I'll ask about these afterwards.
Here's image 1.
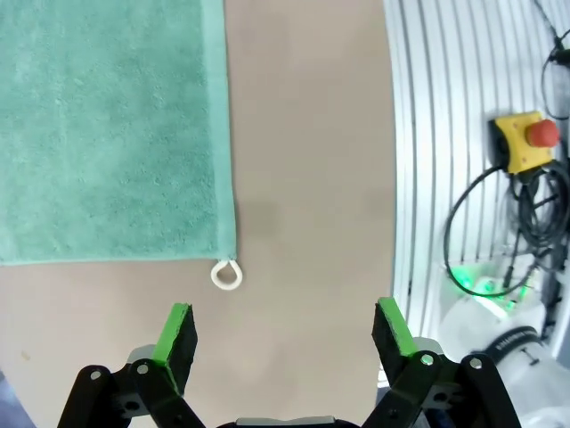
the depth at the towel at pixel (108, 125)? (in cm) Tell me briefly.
About 26.0 centimeters.
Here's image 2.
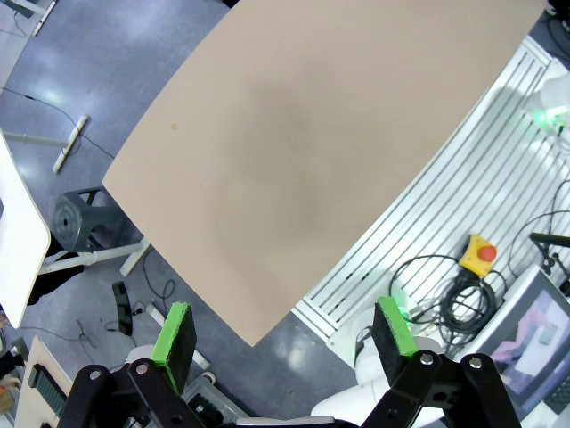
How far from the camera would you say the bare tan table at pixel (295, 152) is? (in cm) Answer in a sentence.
Its depth is about 67.1 centimeters.
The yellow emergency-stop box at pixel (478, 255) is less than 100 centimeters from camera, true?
Yes.
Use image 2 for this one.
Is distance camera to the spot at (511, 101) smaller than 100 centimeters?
Yes.
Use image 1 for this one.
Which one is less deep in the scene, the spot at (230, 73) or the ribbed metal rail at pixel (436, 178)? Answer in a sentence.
The spot at (230, 73) is closer.
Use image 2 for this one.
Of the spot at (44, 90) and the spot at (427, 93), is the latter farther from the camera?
No.
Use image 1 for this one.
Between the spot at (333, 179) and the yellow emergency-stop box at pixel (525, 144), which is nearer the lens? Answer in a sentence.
That's the spot at (333, 179).
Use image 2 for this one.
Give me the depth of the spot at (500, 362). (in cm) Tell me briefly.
Looks like 64.8 centimeters.
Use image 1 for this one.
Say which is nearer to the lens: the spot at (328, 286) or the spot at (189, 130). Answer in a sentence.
The spot at (189, 130) is in front.
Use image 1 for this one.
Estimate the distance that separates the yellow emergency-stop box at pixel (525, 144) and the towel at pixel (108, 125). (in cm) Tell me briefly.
Best guess: 50.0 centimeters.
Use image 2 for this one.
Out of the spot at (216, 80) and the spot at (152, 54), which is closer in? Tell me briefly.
The spot at (216, 80), by the look of it.
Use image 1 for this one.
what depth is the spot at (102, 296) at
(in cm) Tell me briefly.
Somewhere near 30.6 centimeters.
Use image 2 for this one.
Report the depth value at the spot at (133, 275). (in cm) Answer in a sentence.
Its depth is about 183.4 centimeters.
